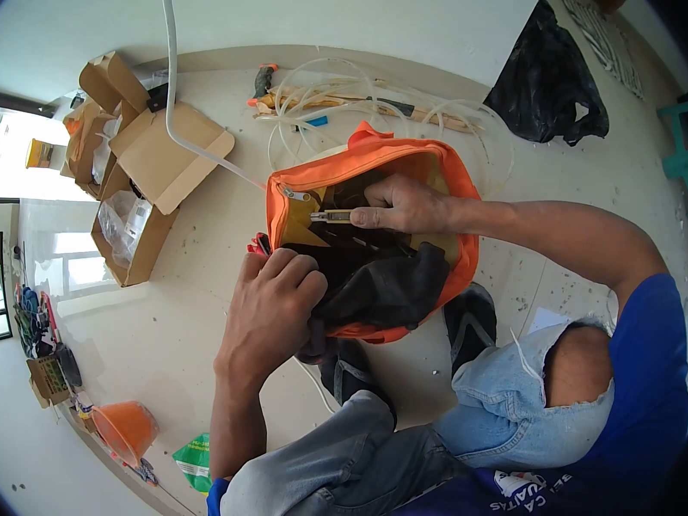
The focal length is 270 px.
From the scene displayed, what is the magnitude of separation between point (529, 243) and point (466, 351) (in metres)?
0.30

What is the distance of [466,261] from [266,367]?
0.27 metres

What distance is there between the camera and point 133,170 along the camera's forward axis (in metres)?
0.49

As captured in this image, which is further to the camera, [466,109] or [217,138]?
[217,138]

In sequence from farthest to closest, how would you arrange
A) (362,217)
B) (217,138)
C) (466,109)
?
(217,138) > (466,109) > (362,217)

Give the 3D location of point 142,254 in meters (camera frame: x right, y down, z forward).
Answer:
(-0.503, -0.005, 0.524)

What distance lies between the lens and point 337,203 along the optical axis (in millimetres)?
485

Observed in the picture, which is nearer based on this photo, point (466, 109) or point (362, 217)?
point (362, 217)

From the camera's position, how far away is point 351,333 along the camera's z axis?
0.993ft

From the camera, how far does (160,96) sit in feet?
1.66

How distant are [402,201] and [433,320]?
31.6 cm

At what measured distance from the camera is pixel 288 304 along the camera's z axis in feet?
0.73

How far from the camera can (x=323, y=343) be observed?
0.28 m

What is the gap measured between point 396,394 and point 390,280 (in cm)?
41.6

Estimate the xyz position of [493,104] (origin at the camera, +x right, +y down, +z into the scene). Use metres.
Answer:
(0.315, -0.308, 0.413)

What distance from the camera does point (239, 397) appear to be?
0.23m

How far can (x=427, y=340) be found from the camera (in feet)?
1.69

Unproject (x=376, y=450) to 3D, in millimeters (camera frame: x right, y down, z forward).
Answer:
(54, 291, 320)

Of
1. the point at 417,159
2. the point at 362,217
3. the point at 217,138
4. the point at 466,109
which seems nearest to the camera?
the point at 362,217

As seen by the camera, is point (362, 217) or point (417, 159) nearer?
point (362, 217)

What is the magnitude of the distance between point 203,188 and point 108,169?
358 millimetres

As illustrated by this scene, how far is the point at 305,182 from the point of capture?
277 millimetres

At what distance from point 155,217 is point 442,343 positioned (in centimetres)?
70.1
